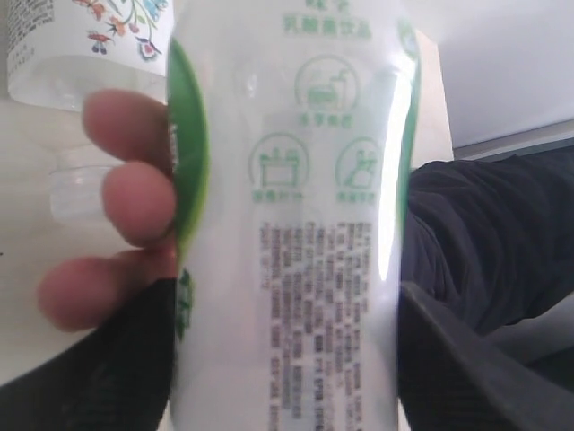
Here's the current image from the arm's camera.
Looking through the wrist camera, the vertical separation between the gripper's forward line and the bottle at x=293, y=93 is 60mm up.
